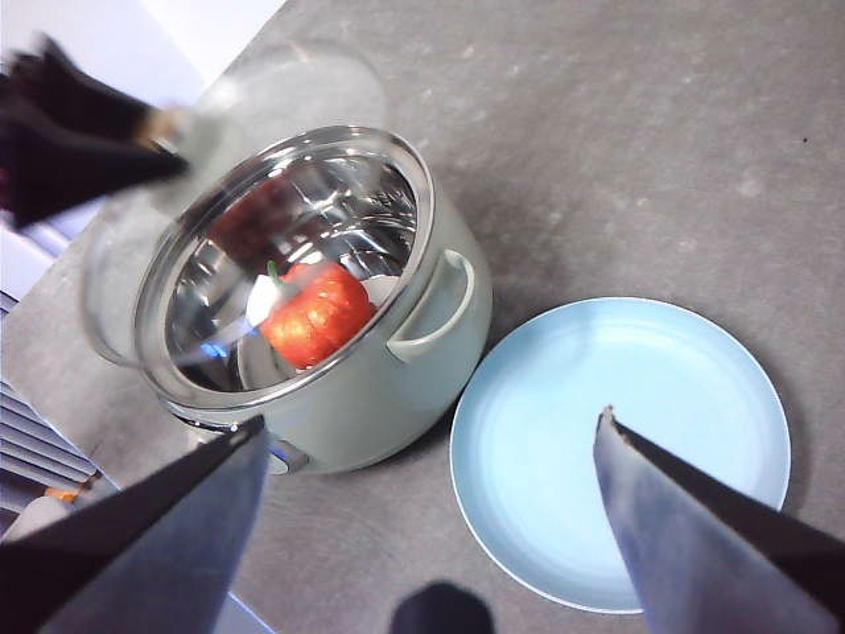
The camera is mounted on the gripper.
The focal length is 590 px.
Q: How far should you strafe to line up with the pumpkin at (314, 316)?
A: left by 81 mm
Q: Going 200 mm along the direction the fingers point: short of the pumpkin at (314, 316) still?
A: yes
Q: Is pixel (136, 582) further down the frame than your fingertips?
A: yes
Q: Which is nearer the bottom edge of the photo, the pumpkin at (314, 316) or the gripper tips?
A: the gripper tips
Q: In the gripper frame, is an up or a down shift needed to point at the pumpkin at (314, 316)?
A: down
